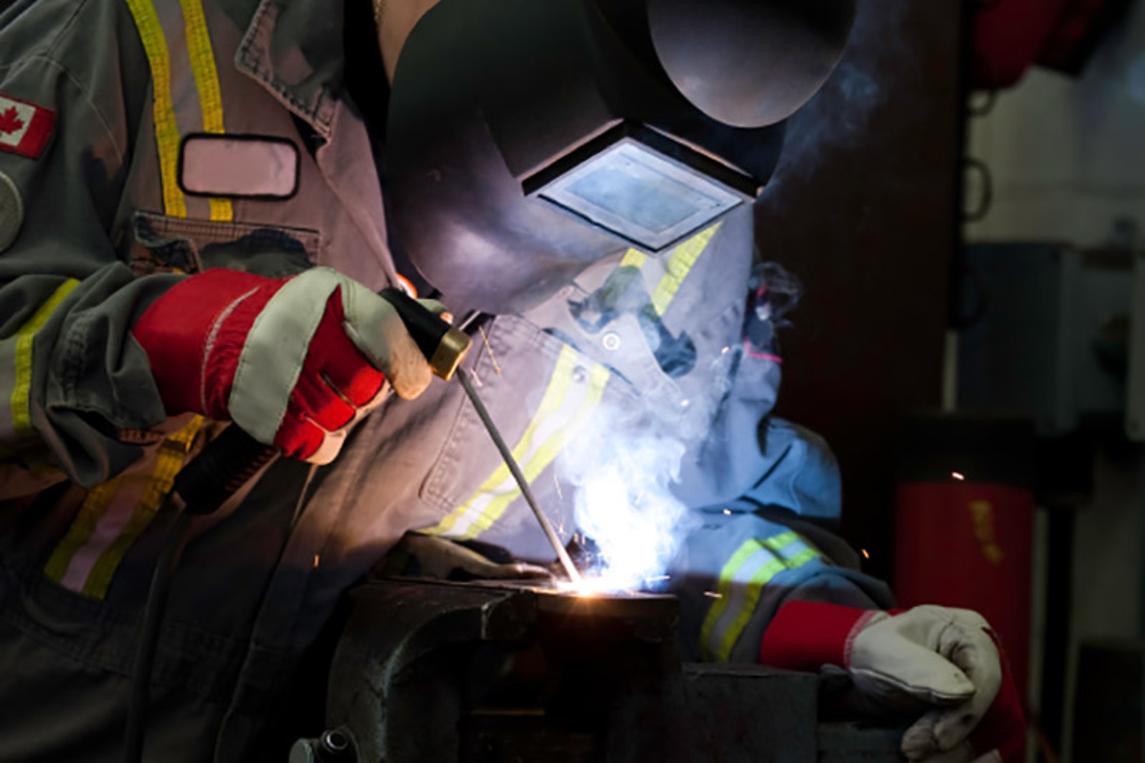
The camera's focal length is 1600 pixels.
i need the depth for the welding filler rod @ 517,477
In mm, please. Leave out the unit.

1188

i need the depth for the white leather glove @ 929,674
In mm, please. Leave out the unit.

1118

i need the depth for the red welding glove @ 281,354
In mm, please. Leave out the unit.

1059

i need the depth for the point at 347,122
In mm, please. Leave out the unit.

1263

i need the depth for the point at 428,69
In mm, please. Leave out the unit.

1181

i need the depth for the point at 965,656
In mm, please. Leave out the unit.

1142

